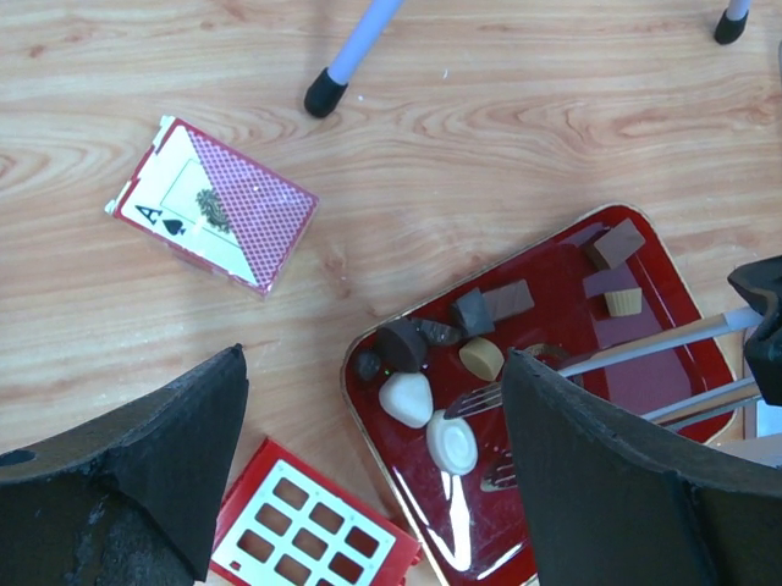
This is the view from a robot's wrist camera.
Looking at the image, the tray near (x=467, y=524) is positioned relative to the playing card in this vertical direction: down.
Horizontal centring requires the playing card to move toward the right.
If the robot picked up the tray near (x=467, y=524), it would carry it to the playing card by moving it to the left in the frame.
